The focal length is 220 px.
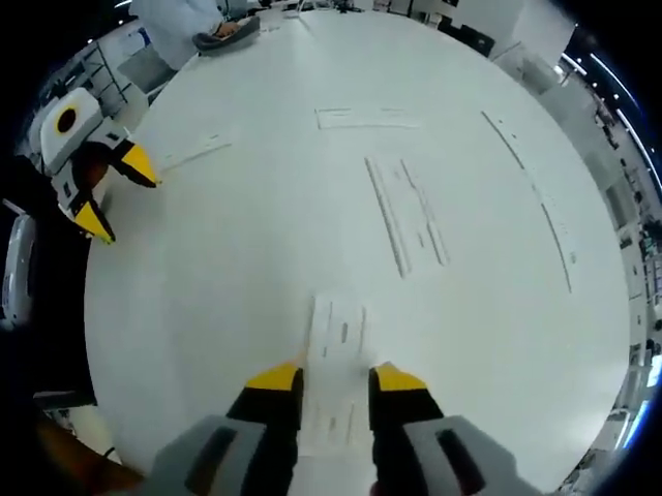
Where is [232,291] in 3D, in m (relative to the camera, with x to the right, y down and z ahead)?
(-0.068, 0.020, 0.135)

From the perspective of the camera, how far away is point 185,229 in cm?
14.7

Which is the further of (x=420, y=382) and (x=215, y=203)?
(x=215, y=203)

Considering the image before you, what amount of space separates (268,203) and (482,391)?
8.72 inches

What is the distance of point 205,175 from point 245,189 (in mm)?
52

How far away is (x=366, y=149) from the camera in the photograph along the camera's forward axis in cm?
17.4

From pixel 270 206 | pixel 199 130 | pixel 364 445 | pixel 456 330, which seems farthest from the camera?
pixel 199 130

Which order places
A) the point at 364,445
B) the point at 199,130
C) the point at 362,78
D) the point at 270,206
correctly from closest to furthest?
the point at 364,445 → the point at 270,206 → the point at 199,130 → the point at 362,78

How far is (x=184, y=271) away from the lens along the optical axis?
137 millimetres

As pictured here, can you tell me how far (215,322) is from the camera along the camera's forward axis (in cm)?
12.8

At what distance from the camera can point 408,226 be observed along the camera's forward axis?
15.2 centimetres

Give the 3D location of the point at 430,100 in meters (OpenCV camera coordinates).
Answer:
(0.131, -0.219, 0.212)

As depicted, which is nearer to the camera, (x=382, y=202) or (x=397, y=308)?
(x=397, y=308)

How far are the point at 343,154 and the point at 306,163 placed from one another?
0.03 metres

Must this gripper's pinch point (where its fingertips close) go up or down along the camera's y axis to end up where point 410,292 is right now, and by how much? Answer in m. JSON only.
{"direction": "up", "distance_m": 0.035}

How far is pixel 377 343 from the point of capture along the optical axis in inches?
5.05

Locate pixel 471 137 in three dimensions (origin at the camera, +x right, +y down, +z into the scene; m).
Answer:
(0.167, -0.151, 0.193)

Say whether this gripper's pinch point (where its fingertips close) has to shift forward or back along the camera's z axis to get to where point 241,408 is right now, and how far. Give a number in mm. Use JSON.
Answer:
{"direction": "back", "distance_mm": 62}

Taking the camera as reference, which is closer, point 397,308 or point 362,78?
point 397,308

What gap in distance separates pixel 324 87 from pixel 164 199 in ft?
0.74

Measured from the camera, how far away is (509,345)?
0.415 ft

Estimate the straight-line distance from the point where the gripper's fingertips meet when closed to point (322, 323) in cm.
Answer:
2.5

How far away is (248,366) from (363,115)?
0.814 ft

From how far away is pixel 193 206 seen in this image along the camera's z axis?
154 mm

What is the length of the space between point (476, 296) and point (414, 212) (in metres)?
0.08

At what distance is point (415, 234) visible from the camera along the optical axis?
15.1 centimetres

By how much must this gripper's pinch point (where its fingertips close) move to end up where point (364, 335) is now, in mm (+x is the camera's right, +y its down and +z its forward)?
(8, -10, 2)
